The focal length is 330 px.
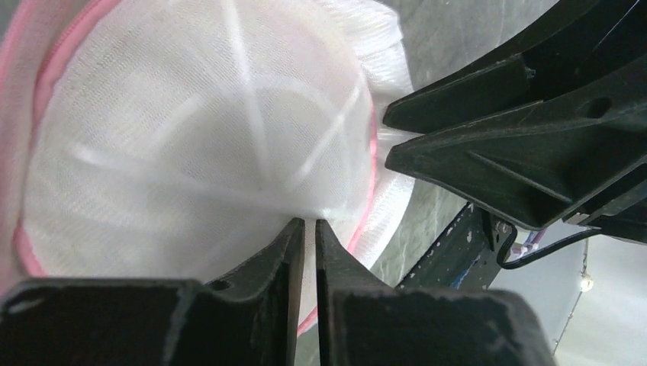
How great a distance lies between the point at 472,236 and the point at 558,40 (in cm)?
22.8

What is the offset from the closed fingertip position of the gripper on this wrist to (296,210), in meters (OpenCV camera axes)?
(-0.007, -0.005, 0.015)

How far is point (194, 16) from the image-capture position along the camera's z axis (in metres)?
0.125

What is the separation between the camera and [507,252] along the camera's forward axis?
14.53 inches

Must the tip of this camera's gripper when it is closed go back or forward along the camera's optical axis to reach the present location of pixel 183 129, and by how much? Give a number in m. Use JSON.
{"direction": "back", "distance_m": 0.019}

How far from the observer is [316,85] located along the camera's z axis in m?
0.162

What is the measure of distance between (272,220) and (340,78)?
79mm

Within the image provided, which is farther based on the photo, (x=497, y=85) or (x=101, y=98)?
(x=497, y=85)

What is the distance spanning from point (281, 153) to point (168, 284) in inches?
4.93

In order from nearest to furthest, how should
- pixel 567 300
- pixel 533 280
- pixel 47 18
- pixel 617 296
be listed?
1. pixel 47 18
2. pixel 533 280
3. pixel 567 300
4. pixel 617 296

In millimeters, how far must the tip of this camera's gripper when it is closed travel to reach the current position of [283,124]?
48

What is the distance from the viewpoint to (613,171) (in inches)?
4.85

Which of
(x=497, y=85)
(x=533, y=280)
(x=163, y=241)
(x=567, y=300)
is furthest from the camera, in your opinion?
(x=567, y=300)

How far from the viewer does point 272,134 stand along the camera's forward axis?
0.502 ft

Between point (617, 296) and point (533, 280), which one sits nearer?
point (533, 280)

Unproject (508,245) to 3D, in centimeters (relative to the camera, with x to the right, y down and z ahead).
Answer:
(20.7, 6.7, 36.5)

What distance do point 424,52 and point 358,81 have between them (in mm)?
93

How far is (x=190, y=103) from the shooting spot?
130mm

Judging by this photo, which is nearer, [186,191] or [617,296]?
[186,191]

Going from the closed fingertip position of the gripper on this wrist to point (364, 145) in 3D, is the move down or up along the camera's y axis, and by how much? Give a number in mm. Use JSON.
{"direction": "up", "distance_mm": 39}

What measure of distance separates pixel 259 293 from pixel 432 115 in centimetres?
14.1

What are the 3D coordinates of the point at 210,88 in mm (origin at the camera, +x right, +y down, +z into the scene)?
(-46, -39, 133)

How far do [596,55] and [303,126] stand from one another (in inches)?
5.27

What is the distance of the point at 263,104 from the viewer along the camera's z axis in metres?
0.149

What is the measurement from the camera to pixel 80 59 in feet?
0.360

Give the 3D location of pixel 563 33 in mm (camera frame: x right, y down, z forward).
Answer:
(102, -64, 138)

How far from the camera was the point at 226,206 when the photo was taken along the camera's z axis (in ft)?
0.473
